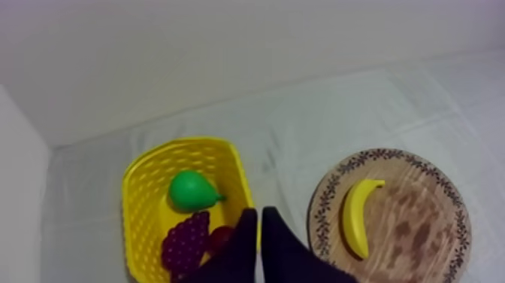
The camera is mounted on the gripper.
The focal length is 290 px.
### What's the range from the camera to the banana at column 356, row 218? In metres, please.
about 0.442 m

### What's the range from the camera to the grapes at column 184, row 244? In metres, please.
about 0.436 m

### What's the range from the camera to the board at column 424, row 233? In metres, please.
about 0.434 m

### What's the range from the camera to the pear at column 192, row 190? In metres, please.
about 0.482 m

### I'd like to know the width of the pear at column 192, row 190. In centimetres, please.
about 7.7 cm

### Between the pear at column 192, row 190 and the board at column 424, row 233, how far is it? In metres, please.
about 0.420 m

